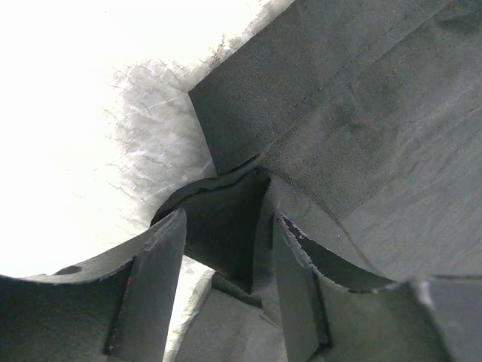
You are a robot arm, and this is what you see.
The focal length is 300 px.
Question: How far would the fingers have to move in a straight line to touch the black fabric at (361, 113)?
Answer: ~0.103 m

